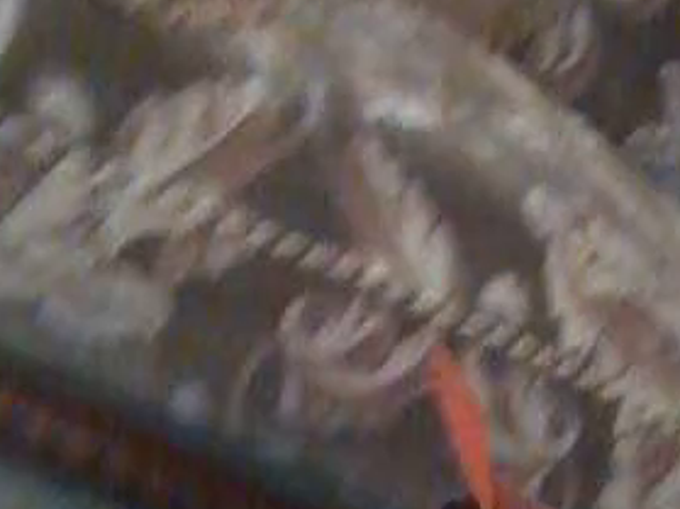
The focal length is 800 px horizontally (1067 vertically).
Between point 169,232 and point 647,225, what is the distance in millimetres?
628

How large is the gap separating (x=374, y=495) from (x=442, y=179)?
0.232m

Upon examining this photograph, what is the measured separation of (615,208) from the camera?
97.2 cm

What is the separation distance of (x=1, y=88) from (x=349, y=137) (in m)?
0.276

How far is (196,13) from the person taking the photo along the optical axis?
0.723m

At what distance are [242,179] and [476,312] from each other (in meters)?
0.220

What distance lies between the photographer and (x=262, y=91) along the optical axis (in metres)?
0.707

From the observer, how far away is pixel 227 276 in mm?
674

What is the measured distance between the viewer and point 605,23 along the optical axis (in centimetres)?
122.4

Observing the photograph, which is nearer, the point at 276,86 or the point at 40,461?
the point at 276,86

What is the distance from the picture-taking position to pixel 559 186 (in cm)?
89.7

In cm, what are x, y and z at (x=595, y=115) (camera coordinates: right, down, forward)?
(41.3, -16.8, 123.1)

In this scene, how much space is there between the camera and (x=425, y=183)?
73.4cm

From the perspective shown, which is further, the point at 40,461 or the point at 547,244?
the point at 40,461

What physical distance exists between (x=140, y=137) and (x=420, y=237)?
239 millimetres

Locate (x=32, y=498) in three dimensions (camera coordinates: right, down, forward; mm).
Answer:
(-337, 204, 939)

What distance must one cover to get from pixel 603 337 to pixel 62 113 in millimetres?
492

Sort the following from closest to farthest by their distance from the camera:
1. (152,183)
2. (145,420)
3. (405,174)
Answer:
(152,183), (405,174), (145,420)

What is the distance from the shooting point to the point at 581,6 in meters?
1.234

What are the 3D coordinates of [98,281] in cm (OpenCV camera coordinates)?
(-19.0, 1.6, 67.1)

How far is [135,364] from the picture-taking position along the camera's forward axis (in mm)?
696

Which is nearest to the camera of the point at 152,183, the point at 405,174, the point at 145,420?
the point at 152,183

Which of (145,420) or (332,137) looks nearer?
(332,137)
